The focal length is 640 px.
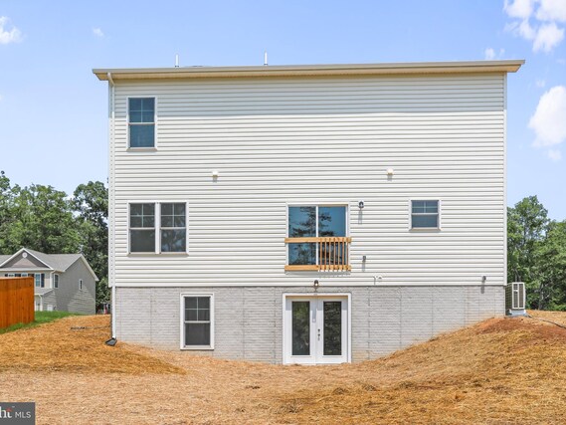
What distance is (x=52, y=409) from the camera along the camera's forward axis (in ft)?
31.8

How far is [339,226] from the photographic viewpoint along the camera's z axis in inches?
680

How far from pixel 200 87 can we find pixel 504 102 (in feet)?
27.1

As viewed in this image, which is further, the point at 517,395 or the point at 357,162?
the point at 357,162

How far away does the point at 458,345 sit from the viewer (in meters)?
15.0

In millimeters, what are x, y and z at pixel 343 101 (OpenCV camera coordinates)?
(1651, -3032, 17434)

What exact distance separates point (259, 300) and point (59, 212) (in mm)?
51823

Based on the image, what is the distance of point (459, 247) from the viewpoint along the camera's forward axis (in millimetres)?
17161

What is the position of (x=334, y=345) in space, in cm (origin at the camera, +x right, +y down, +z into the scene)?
(137, 354, 1703)

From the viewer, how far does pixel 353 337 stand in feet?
55.8

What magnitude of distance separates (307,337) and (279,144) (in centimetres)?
524

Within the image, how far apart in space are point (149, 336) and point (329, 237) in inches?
217

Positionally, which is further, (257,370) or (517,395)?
(257,370)

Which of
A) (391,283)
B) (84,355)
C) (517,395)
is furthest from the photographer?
(391,283)

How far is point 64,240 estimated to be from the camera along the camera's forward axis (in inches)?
2466

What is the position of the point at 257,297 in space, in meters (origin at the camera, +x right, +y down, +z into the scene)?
(-0.69, 2.26, 17.13)

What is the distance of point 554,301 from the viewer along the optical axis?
57506mm

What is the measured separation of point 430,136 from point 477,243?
3.14m

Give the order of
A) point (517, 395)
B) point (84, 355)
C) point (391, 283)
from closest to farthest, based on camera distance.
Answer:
1. point (517, 395)
2. point (84, 355)
3. point (391, 283)

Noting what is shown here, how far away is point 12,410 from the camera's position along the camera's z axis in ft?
30.4

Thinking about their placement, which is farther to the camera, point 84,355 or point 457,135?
point 457,135

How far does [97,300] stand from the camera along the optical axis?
209 feet

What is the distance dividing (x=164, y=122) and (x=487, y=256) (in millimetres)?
9449
